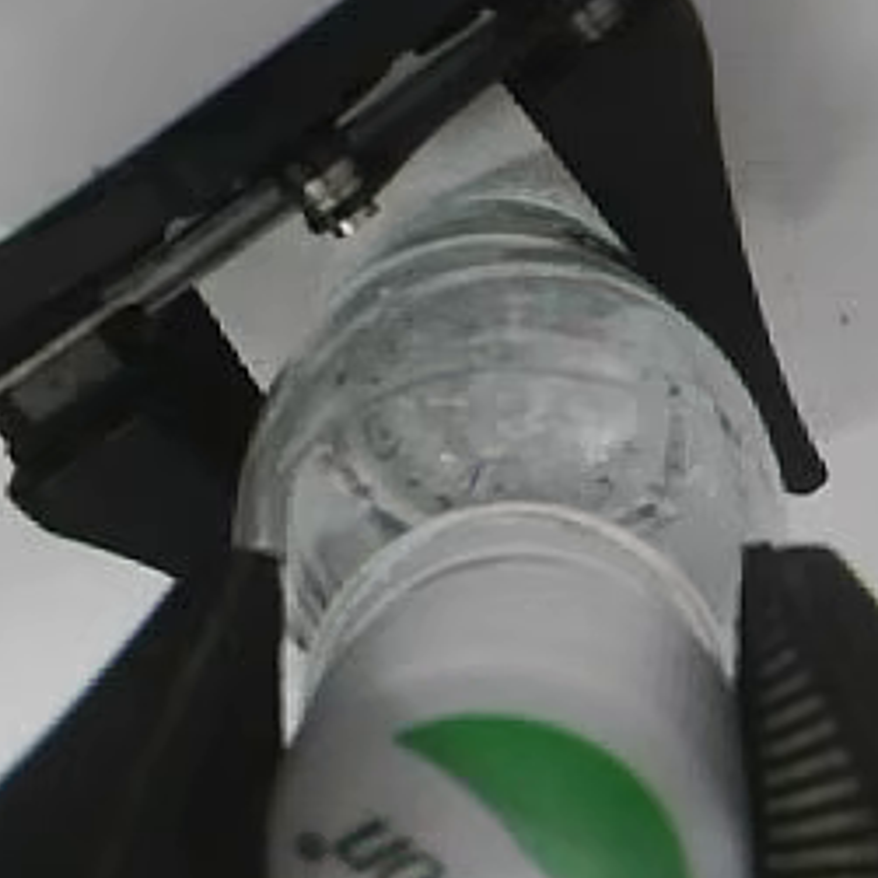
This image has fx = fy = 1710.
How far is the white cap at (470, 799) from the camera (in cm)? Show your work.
True span ~ 2.8 cm
Edge pixels: (278, 799), (743, 799)
Span in the image = 743 - 278 = 465 px
Distance from the camera = focal length * true span / span in the image = 1710 * 2.8 / 465 = 10.3 cm
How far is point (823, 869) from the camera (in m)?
0.095
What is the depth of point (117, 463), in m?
0.201
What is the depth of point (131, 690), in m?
0.097
